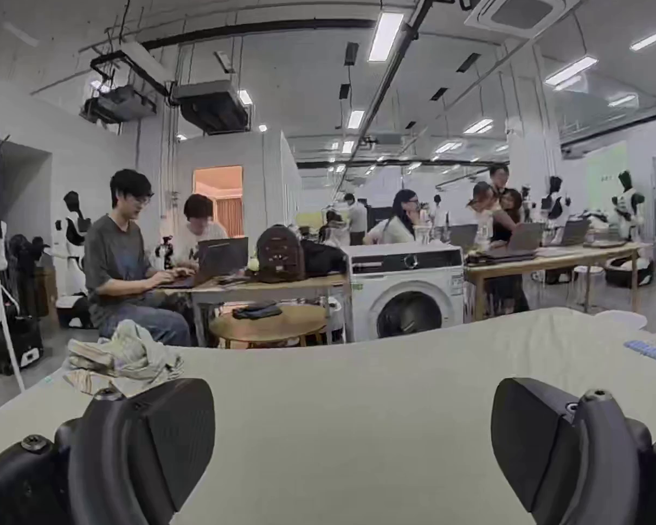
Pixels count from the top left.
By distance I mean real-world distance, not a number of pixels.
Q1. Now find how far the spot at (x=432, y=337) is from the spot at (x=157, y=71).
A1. 4.99 m

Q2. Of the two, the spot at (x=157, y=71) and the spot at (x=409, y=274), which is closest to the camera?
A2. The spot at (x=409, y=274)

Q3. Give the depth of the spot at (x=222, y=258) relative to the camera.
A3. 1.62 m

